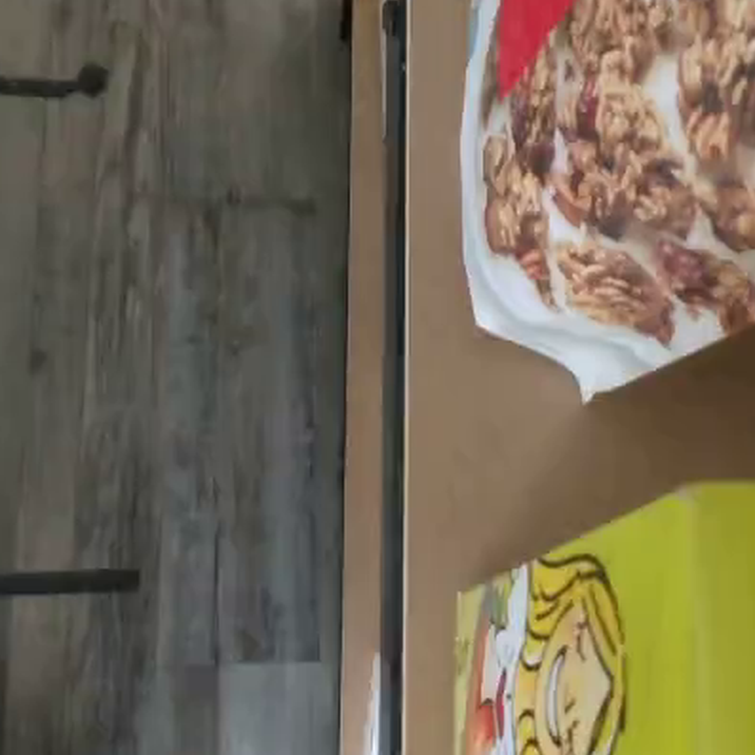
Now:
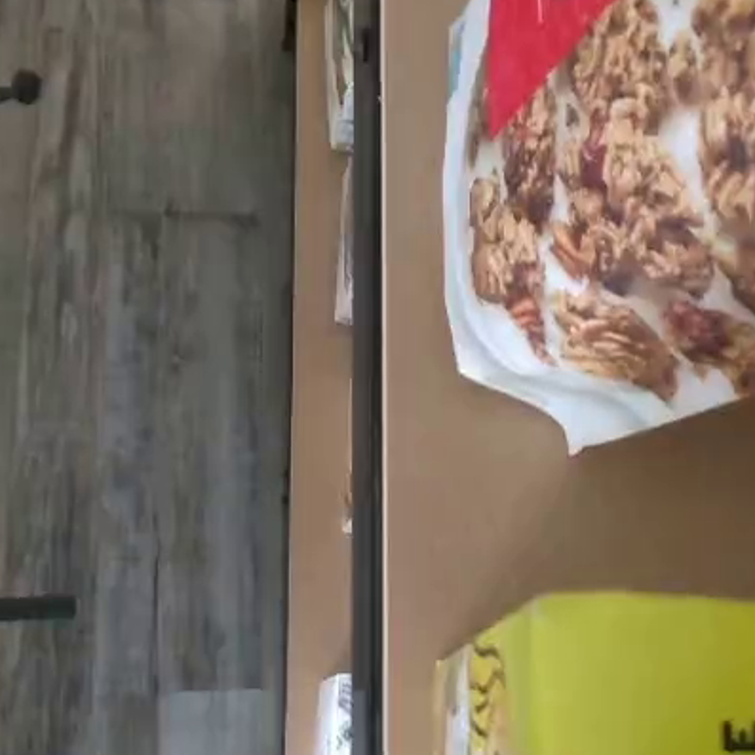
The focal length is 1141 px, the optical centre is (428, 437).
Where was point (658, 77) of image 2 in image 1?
[642, 28]
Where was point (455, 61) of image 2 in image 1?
[473, 31]
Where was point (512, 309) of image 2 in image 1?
[521, 259]
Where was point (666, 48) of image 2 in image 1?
[647, 1]
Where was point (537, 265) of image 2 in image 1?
[541, 215]
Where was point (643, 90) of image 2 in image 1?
[629, 41]
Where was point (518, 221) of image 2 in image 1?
[524, 175]
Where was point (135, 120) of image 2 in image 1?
[197, 110]
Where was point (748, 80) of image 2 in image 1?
[718, 27]
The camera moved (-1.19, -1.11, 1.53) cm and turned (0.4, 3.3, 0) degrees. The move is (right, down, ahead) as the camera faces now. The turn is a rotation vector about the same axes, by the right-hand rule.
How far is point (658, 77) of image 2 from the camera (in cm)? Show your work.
In image 1: (642, 28)
Lens distortion: small
Without the rotation = (642, 28) rotated by (-0.4, -3.3, 0) degrees = (574, 41)
Shift in x = 574 - 658 = -84 px
Pixels from centre = 574 - 428 = 146 px
Depth = (focal length · move right - pixels from centre · move ahead) / shift = (1141 · (-1.19) - 146 · 1.53) / (-84) = (-1357.79 - 223.38) / (-84) = -1581.17 / (-84) = 18.8 cm
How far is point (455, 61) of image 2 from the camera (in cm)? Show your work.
In image 1: (473, 31)
Lens distortion: small
Without the rotation = (473, 31) rotated by (-0.4, -3.3, 0) degrees = (407, 40)
Shift in x = 407 - 455 = -48 px
Pixels from centre = 407 - 428 = -21 px
Depth = (focal length · move right - pixels from centre · move ahead) / shift = (1141 · (-1.19) - (-21) · 1.53) / (-48) = (-1357.79 - (-32.13)) / (-48) = -1325.66 / (-48) = 27.6 cm
